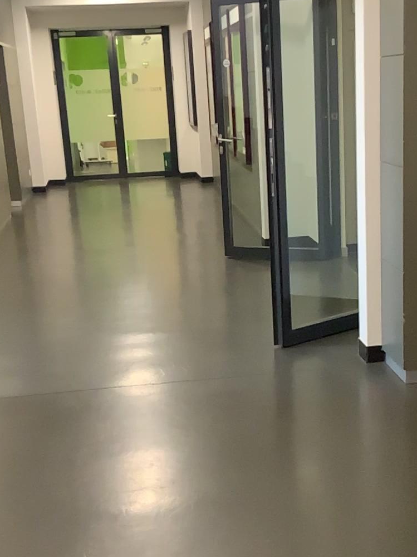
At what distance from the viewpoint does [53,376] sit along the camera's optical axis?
4.81 meters

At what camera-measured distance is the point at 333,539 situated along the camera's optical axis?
116 inches

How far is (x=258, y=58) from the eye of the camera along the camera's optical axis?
488 centimetres

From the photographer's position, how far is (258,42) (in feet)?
16.0

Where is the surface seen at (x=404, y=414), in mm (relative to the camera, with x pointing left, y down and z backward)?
(-907, 628, -4048)

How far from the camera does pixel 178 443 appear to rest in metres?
3.83

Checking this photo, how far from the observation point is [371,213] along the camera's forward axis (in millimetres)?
4480

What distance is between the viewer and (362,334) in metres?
4.86

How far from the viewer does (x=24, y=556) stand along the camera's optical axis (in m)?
2.97

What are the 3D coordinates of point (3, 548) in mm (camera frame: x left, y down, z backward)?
(698, 919, -3040)

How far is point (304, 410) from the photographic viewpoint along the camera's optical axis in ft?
13.6

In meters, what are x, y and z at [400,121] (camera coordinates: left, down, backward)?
(-0.90, -0.73, -4.14)
